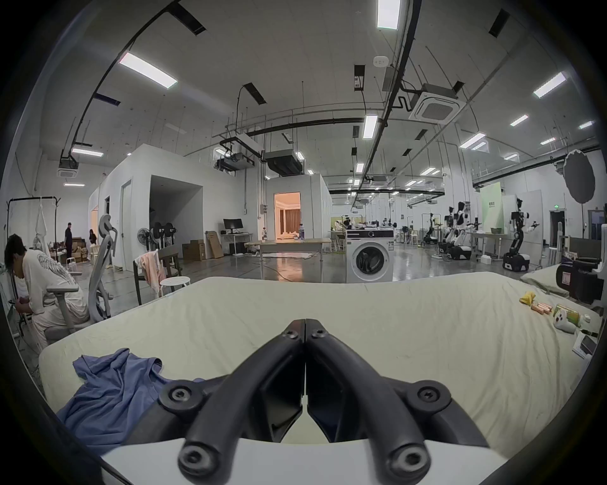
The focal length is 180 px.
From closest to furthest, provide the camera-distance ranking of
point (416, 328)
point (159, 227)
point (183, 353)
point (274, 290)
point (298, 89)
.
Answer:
1. point (183, 353)
2. point (416, 328)
3. point (274, 290)
4. point (159, 227)
5. point (298, 89)

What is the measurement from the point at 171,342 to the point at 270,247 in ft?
5.71

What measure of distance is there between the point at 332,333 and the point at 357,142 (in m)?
9.40

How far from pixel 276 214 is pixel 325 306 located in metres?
7.15

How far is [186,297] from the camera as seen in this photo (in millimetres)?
694

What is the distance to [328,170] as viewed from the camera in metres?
8.78

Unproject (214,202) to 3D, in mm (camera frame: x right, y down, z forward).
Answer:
(-3047, -1365, 5526)

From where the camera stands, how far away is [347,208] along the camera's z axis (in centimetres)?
800.7

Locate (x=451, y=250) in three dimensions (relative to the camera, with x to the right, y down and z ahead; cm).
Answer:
(390.4, 21.1, 369.8)

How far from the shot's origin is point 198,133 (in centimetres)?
587.5

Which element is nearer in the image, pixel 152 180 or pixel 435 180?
pixel 152 180

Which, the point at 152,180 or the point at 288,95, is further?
the point at 288,95

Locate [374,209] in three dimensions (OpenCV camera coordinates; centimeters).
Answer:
(314.2, -151.5, 756.3)

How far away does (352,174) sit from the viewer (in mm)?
8545

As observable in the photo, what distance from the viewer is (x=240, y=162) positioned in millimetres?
5885

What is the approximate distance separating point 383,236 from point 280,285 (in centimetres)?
154.1

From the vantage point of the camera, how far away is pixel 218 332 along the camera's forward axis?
45.7 centimetres

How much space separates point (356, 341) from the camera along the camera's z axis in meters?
0.43

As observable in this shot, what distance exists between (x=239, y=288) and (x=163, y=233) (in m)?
3.43

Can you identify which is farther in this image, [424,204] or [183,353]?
[424,204]

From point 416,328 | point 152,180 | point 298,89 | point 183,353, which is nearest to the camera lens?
point 183,353

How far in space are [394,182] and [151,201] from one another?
35.021ft

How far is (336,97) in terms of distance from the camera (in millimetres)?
4599
